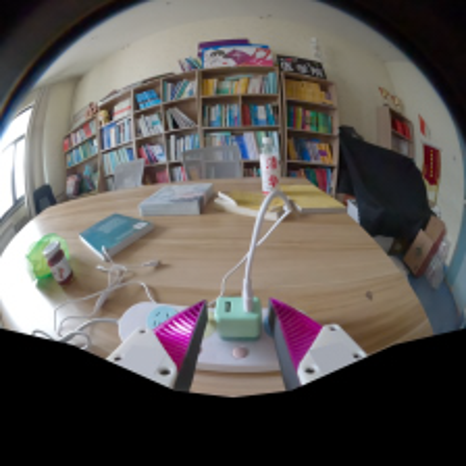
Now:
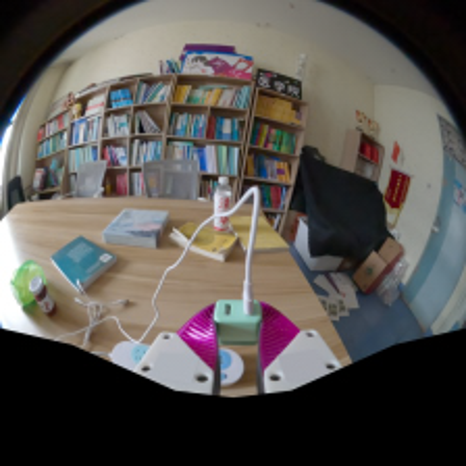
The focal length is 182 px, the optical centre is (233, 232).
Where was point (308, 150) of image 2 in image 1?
[346, 130]
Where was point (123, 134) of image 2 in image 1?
[158, 131]
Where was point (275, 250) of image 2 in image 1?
[333, 211]
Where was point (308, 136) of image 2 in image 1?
[342, 115]
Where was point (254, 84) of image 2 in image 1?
[278, 69]
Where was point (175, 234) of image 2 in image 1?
[221, 198]
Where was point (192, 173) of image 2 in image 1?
[234, 162]
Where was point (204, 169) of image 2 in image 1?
[246, 157]
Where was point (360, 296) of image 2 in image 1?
[412, 279]
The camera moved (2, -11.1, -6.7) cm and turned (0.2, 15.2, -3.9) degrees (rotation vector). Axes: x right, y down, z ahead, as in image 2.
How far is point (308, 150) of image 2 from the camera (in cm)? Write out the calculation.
Match in image 1: (346, 130)
Lens distortion: too large to triangulate
Estimated depth ~ 188.5 cm
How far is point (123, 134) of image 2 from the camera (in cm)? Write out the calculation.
Match in image 1: (158, 131)
Lens distortion: too large to triangulate
Estimated depth ~ 140.1 cm
